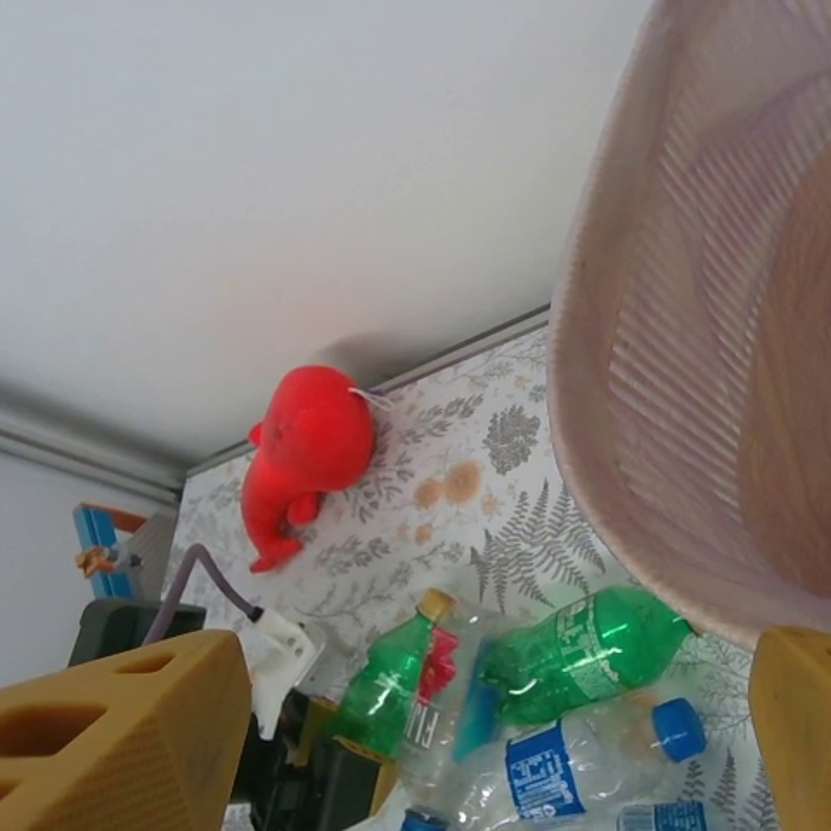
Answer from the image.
how much to nudge the hand left or right for the bin at (733,276)
A rough figure will do.
Answer: 3 in to the right
How far apart are the jaw tips and the yellow cap at (437,601)? A rough figure will do.
Answer: 17 in
Where along the depth axis is the bin at (733,276), counting from the camera? A rough figure will do.
Answer: 10 in
